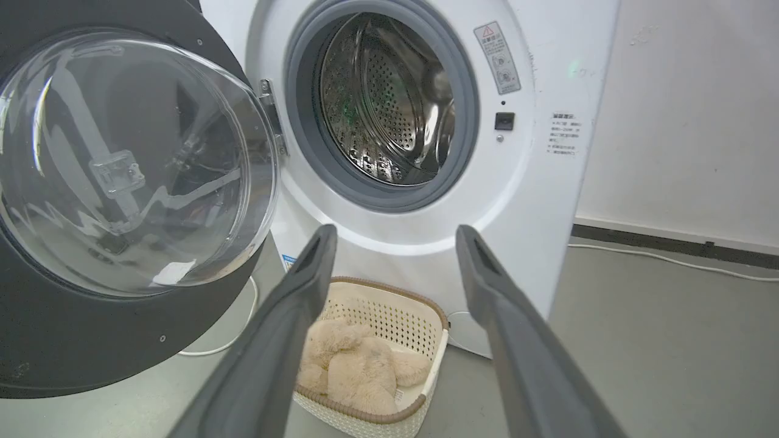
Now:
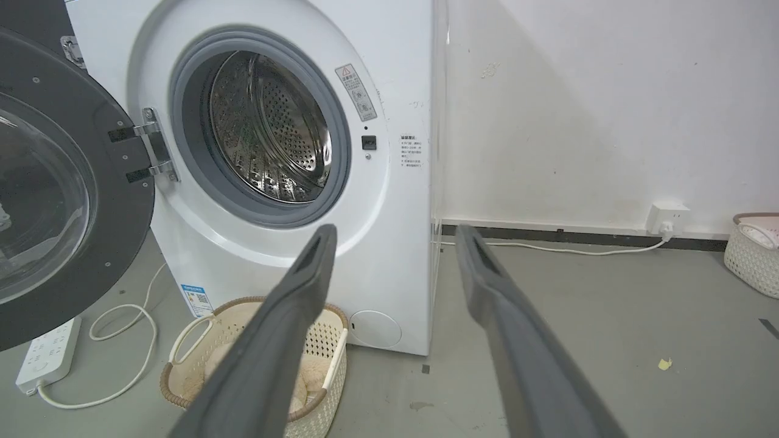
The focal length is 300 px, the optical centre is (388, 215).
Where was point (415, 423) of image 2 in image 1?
out of view
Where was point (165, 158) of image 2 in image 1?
[278, 131]
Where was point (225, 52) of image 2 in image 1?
[345, 15]
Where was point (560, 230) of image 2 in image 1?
[709, 243]
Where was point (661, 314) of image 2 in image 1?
out of view
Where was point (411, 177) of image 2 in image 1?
[558, 166]
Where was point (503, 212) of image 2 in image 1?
[633, 212]
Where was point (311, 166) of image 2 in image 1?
[410, 146]
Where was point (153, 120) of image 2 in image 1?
[268, 92]
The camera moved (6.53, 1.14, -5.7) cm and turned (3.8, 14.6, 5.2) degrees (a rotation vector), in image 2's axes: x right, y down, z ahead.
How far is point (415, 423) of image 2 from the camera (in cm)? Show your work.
In image 1: out of view, so can't triangulate
Estimated depth ≈ 54.9 cm
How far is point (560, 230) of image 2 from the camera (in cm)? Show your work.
In image 1: (709, 243)
Lens distortion: too large to triangulate
Estimated depth ≈ 100.3 cm
